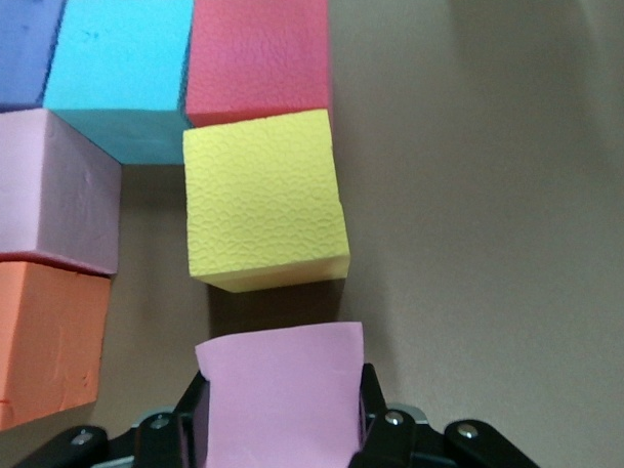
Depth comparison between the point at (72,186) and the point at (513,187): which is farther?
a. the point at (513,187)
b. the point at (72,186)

a

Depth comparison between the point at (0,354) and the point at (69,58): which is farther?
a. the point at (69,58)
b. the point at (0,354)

a

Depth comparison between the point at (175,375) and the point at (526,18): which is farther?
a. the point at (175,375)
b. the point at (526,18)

b

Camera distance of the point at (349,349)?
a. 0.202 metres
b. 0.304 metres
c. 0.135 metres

c

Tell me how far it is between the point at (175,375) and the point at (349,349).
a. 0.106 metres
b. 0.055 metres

a

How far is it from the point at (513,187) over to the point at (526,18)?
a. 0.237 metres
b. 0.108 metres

b

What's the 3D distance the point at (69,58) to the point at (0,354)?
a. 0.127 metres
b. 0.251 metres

a

